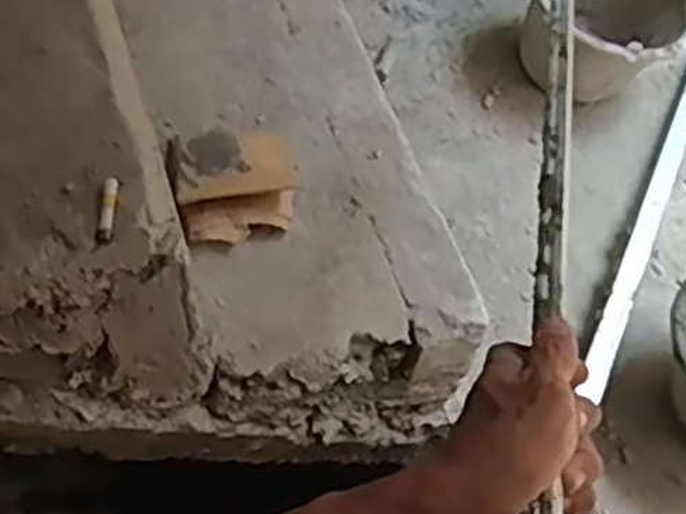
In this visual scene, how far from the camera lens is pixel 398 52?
4.712ft

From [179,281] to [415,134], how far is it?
74.3 centimetres

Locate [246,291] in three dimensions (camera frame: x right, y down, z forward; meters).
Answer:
(-0.093, 0.033, 0.871)

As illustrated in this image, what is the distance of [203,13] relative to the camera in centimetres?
108.5

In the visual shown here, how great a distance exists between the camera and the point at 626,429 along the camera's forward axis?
3.738 feet

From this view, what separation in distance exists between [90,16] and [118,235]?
0.727 ft

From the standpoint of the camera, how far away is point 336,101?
1.032 m

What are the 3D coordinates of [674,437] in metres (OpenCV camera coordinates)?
(0.399, 0.222, 1.149)

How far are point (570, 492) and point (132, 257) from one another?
337 millimetres

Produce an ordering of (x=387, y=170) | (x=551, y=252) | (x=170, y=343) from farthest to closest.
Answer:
(x=387, y=170) → (x=170, y=343) → (x=551, y=252)

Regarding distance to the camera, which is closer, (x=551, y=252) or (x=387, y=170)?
(x=551, y=252)

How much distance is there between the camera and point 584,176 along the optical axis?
53.77 inches

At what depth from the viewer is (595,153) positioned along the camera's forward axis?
1.392 m

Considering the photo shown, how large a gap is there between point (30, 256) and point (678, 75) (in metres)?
1.155

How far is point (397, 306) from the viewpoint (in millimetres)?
884

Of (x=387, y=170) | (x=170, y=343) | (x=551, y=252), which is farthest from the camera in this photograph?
(x=387, y=170)

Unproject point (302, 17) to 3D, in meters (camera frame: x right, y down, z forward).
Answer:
(-0.050, -0.281, 1.106)

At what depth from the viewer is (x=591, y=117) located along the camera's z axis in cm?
143.6

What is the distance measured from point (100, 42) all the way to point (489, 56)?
870mm

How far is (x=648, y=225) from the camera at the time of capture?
4.158ft

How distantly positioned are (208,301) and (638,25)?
890mm

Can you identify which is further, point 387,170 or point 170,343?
point 387,170
